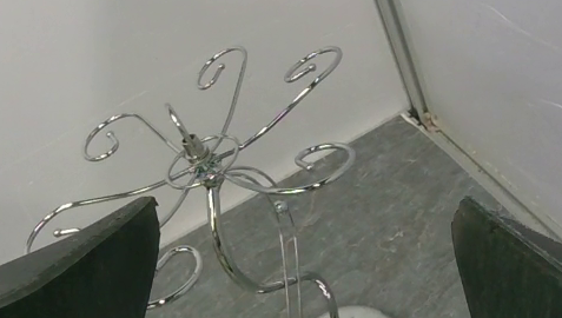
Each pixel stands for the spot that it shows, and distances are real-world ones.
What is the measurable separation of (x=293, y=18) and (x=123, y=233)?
0.659 m

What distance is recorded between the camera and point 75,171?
777 mm

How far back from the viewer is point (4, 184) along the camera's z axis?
0.759 metres

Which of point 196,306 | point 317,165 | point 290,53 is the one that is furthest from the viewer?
point 317,165

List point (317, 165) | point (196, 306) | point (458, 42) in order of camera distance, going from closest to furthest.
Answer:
1. point (458, 42)
2. point (196, 306)
3. point (317, 165)

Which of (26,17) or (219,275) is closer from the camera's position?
(26,17)

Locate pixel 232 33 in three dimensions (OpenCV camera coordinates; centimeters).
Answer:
(-6.8, -18.0, 73.0)

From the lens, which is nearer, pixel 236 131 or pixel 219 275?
pixel 219 275

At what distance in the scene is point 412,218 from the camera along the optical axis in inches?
26.12

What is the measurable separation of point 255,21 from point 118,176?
315 mm

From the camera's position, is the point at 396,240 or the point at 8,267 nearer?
the point at 8,267

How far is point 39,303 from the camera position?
0.282 feet

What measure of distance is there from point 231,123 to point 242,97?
0.152 feet

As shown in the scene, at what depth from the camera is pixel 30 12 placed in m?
0.653

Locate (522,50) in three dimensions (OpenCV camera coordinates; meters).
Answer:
(0.237, -0.107, 0.482)

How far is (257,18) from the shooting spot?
727mm

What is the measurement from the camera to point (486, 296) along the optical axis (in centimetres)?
11.9

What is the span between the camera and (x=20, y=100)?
0.706m

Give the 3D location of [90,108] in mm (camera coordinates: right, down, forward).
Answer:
(-268, -71, 735)

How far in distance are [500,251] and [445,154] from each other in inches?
25.27

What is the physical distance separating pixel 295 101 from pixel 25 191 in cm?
42.2

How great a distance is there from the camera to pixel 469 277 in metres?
0.132

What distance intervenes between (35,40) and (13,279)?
665mm
